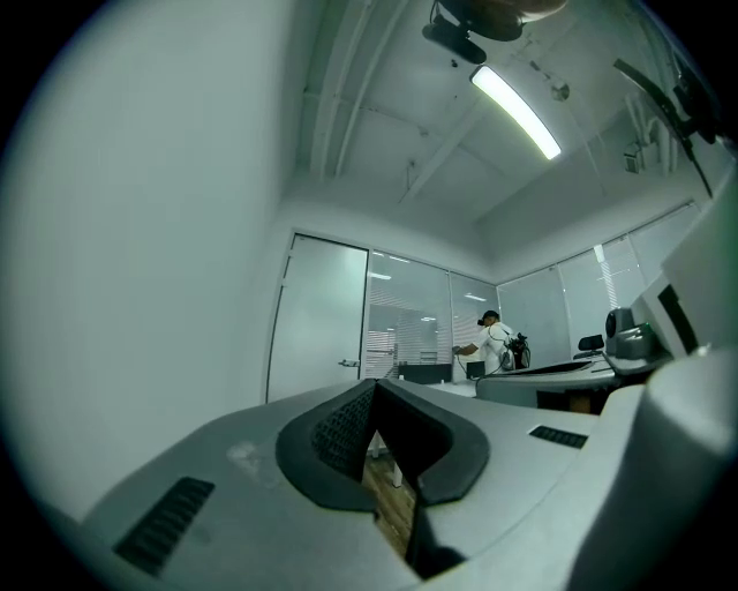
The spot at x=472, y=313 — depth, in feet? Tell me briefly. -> Somewhere near 8 ft.
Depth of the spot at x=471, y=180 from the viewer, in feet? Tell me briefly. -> The depth is 7 ft.
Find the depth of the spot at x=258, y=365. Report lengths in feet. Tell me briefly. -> I'd estimate 4 ft.
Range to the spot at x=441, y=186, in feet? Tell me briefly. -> The camera is 8 ft from the spot at x=441, y=186.
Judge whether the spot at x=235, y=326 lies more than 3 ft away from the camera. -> yep
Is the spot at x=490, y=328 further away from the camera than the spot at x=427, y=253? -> nope
